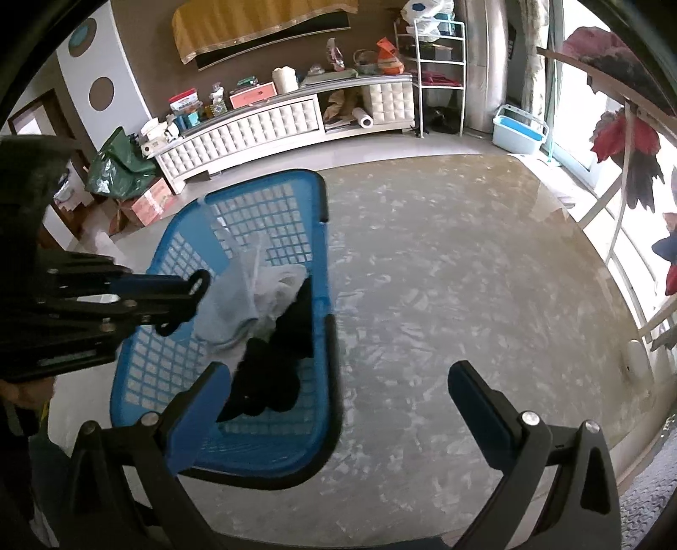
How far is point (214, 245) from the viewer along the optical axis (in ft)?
0.93

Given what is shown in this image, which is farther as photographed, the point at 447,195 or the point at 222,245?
the point at 447,195

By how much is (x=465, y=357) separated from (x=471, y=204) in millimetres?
249

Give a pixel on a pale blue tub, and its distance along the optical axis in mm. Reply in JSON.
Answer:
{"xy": [518, 130], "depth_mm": 1083}

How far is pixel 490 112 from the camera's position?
116.0cm

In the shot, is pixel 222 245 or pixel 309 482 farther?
pixel 222 245

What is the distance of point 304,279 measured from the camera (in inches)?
9.19

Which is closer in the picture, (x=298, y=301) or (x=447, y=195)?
(x=298, y=301)

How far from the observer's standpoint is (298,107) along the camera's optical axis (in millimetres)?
1196

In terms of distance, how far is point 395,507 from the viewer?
162 millimetres

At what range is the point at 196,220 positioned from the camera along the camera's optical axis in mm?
252

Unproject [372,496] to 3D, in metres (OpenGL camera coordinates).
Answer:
(0.027, -0.184, -0.172)

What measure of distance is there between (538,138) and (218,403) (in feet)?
5.83

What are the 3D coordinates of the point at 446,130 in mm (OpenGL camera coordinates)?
(670, 996, -1345)

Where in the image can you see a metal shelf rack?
(440,72)

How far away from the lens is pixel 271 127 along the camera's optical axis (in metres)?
1.27

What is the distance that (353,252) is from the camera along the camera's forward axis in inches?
13.20

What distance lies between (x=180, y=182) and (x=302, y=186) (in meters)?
1.71

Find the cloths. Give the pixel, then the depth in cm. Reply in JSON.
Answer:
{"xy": [236, 304], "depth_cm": 19.4}

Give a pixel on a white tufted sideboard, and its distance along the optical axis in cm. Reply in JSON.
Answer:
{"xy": [271, 122], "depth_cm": 124.7}

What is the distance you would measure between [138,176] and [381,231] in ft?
5.76

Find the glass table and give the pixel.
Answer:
(466, 270)
